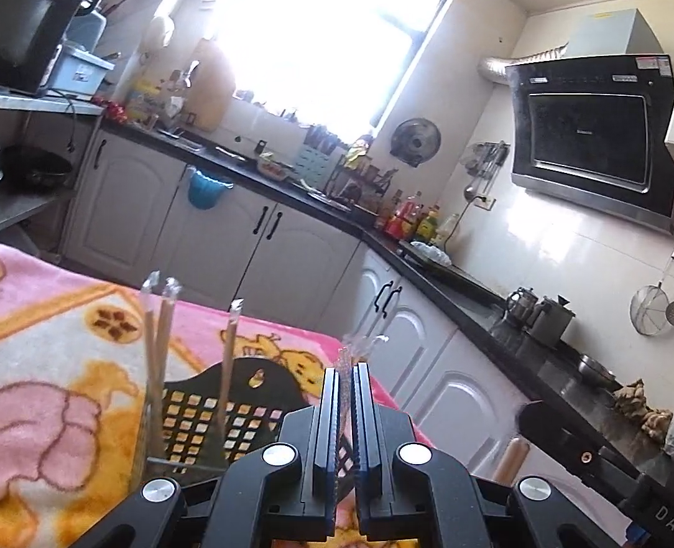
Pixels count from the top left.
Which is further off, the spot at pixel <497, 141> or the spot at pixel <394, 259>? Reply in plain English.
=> Between the spot at pixel <497, 141> and the spot at pixel <394, 259>, the object deeper in the scene is the spot at pixel <497, 141>.
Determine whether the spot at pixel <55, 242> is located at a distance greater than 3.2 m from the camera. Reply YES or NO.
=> NO.
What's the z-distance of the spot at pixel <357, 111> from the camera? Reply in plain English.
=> The camera is separated from the spot at pixel <357, 111> by 2.15 m.
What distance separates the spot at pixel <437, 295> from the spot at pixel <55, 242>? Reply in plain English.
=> Straight-line distance, the spot at pixel <437, 295> to the spot at pixel <55, 242>: 1.50 m.
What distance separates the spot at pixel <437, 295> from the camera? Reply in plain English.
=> Measured from the camera, the spot at pixel <437, 295> is 1.08 m away.
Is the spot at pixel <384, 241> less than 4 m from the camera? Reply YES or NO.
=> YES.
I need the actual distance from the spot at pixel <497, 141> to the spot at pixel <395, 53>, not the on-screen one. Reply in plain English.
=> A straight line from the spot at pixel <497, 141> to the spot at pixel <395, 53> would be 0.83 m long.
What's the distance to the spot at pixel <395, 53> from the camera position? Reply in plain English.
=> The z-distance from the camera to the spot at pixel <395, 53> is 2.09 m.
